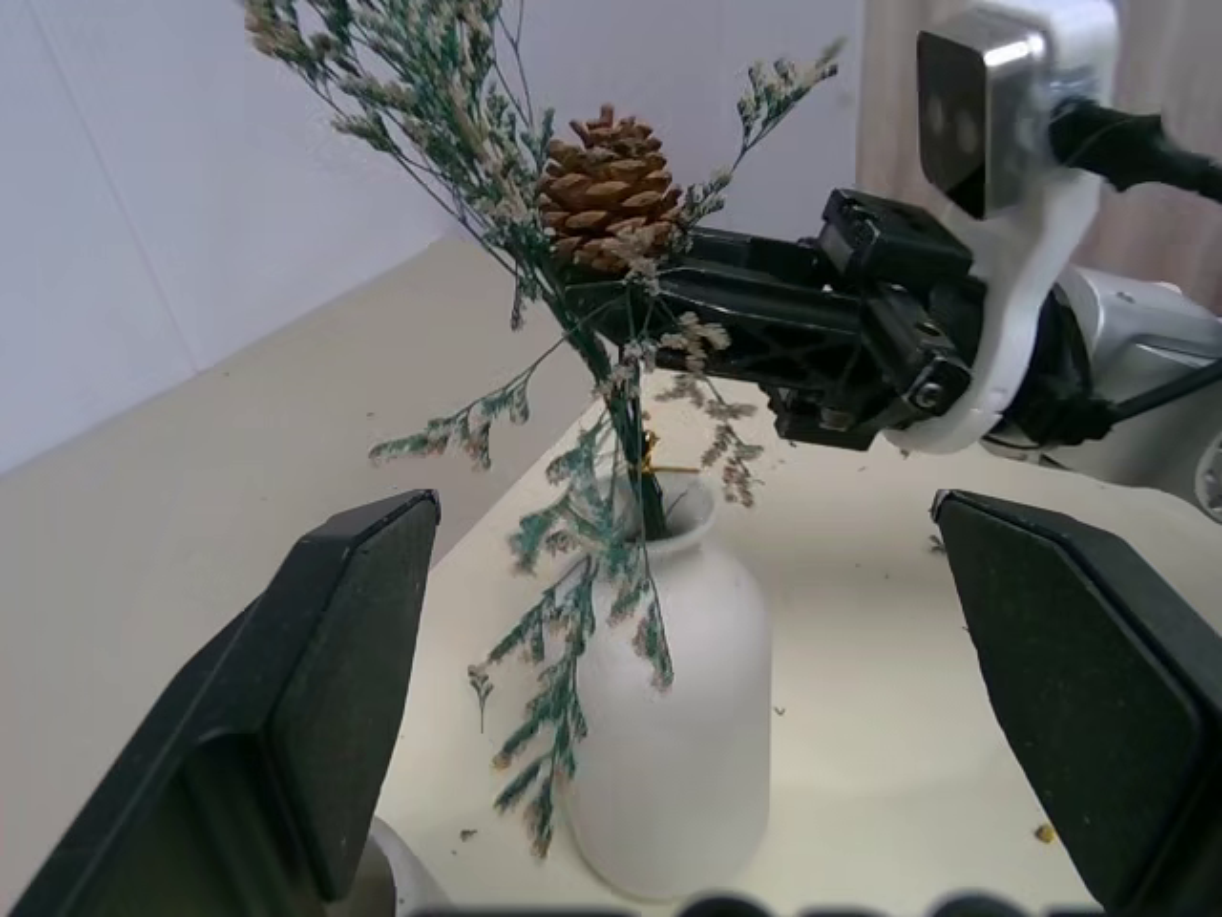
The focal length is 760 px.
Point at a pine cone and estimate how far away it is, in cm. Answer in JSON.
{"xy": [608, 191], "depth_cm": 17.0}
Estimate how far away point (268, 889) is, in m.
0.06
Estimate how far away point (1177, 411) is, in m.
0.22
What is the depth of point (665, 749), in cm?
22.0
